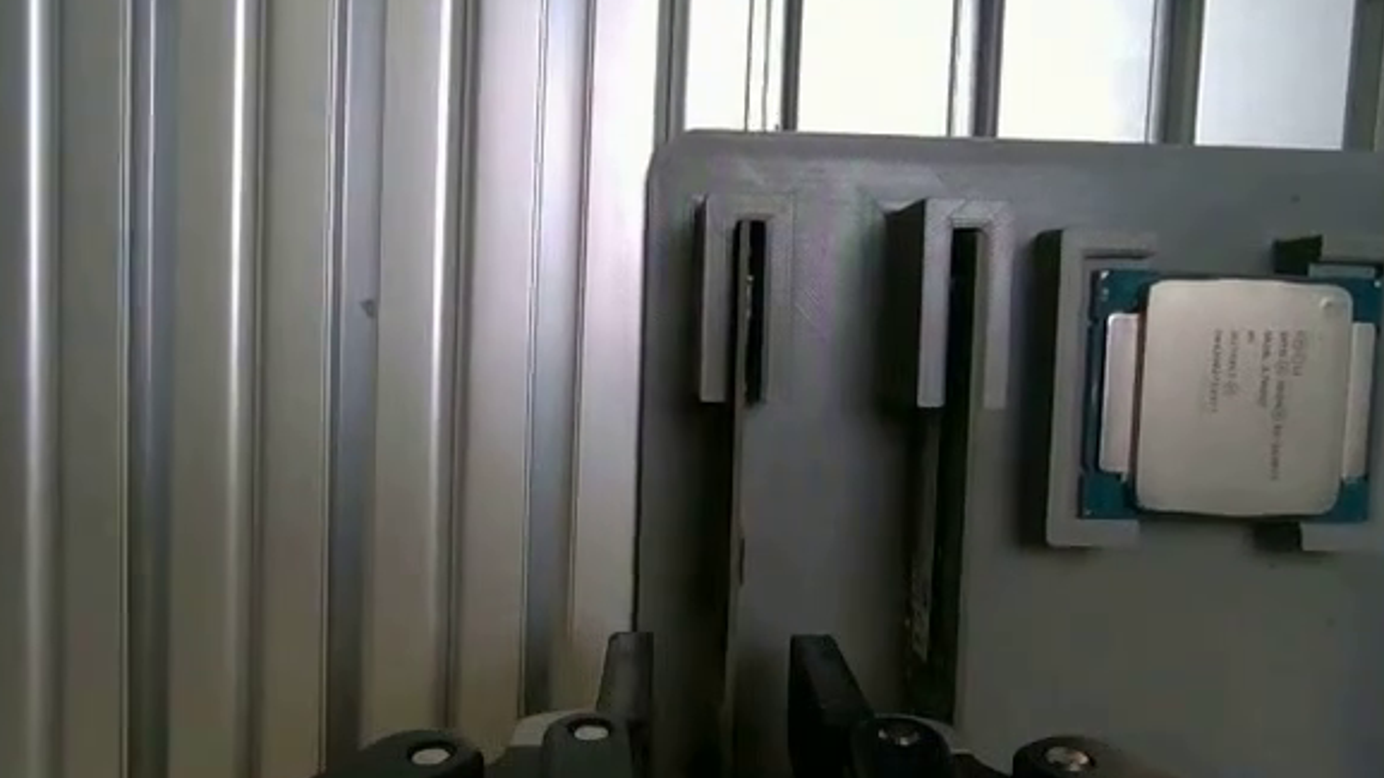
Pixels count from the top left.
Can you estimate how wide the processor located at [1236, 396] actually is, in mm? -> 51 millimeters
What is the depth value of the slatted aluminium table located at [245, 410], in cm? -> 18.8 centimeters
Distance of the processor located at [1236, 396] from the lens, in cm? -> 16.7 centimeters
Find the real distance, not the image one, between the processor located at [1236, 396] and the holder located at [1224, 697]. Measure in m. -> 0.063 meters
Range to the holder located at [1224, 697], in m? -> 0.184 meters
